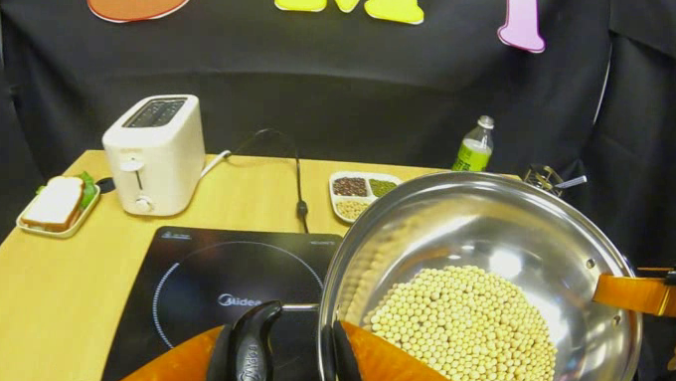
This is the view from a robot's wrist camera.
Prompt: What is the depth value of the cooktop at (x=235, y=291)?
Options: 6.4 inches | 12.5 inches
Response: 12.5 inches

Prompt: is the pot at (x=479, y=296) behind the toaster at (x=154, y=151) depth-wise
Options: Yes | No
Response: No

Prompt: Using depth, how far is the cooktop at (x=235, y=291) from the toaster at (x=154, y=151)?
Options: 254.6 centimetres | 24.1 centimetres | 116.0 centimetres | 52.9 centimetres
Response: 24.1 centimetres

